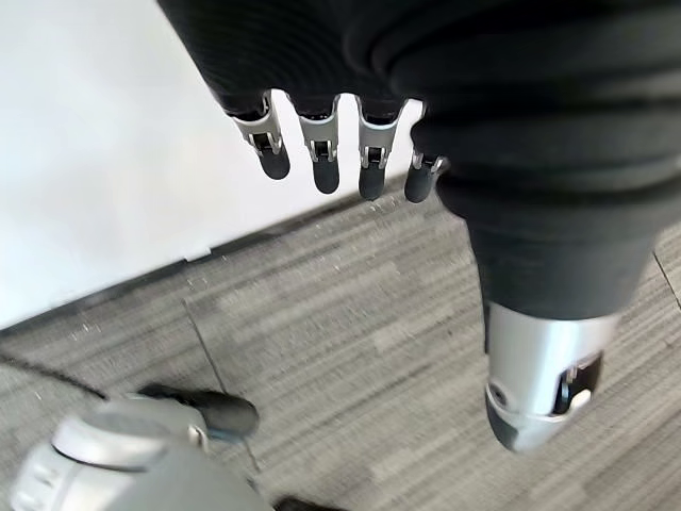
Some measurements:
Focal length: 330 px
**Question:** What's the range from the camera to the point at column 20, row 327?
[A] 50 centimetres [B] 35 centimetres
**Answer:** A

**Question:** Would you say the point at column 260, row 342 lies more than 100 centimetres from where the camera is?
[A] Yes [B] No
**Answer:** B

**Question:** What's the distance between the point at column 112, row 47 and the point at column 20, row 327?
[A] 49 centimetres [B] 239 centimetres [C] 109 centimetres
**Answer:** A

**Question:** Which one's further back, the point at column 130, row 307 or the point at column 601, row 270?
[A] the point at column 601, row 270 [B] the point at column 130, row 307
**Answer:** B

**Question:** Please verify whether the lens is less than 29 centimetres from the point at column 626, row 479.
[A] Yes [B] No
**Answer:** B

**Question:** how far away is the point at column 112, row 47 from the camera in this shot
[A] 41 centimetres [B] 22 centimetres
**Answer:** B

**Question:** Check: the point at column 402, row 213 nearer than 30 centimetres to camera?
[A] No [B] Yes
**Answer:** A

